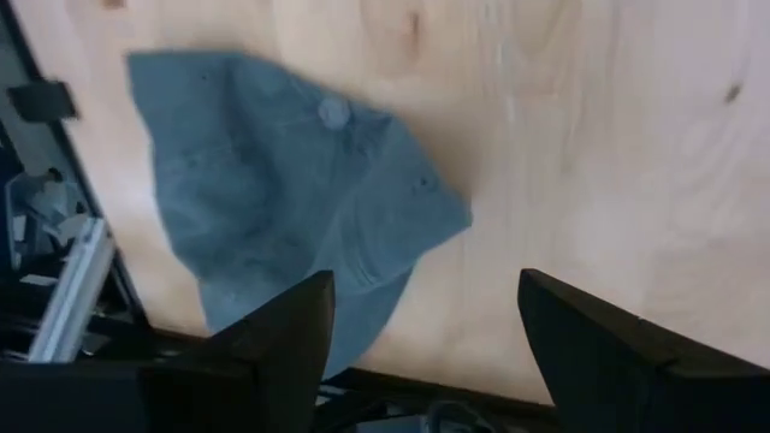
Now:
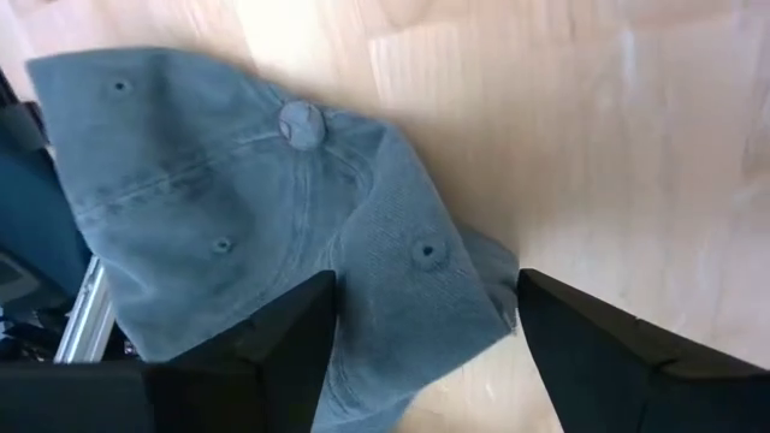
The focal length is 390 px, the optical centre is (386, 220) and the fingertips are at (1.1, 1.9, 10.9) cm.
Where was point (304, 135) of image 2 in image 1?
[337, 119]
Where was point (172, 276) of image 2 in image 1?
[225, 216]
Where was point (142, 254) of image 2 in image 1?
[205, 199]
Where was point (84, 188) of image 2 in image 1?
[172, 149]
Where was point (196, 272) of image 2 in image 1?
[240, 216]
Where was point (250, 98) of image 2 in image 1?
[298, 93]
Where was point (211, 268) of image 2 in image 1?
[250, 215]
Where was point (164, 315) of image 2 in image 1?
[210, 246]
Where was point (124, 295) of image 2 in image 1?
[184, 230]
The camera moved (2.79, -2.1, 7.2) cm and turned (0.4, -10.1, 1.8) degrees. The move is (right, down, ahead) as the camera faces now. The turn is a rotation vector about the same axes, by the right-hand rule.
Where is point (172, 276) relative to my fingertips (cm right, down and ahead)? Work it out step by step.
In image 1: (225, 216)
Lens distortion: small
Corrected for the turn = (225, 216) rotated by (-0.4, 10.1, -1.8) degrees = (301, 223)
Shift in x = 301 - 172 = 129 px
Pixels from centre = 301 - 386 = -85 px
Depth = (focal length × move right - pixels from centre × move ahead) / shift = (390 × 2.79 - (-85) × 7.2) / 129 = (1088.1 - (-612)) / 129 = 1700.1 / 129 = 13.2 cm
Right of the camera = (x - centre x) × depth / focal length = (172 - 386) × 13.2 / 390 = -7.2 cm
Down from the camera = (y - centre y) × depth / focal length = (276 - 220) × 13.2 / 390 = 1.9 cm
From the fingertips = (right, down, depth) - fingertips = (-7.2, 1.9, 13.2) - (1.1, 1.9, 10.9) = (-8.3, 0.0, 2.3) cm
Would closing now pinch that exact spot? no
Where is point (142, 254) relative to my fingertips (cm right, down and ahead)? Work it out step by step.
In image 1: (205, 199)
Lens distortion: small
Corrected for the turn = (205, 199) rotated by (-0.4, 10.1, -1.8) degrees = (283, 207)
Shift in x = 283 - 142 = 141 px
Pixels from centre = 283 - 386 = -103 px
Depth = (focal length × move right - pixels from centre × move ahead) / shift = (390 × 2.79 - (-103) × 7.2) / 141 = (1088.1 - (-741.6)) / 141 = 1829.7 / 141 = 13.0 cm
Right of the camera = (x - centre x) × depth / focal length = (142 - 386) × 13.0 / 390 = -8.1 cm
Down from the camera = (y - centre y) × depth / focal length = (254 - 220) × 13.0 / 390 = 1.1 cm
From the fingertips = (right, down, depth) - fingertips = (-8.1, 1.1, 13.0) - (1.1, 1.9, 10.9) = (-9.2, -0.8, 2.1) cm
Would closing now pinch that exact spot? no
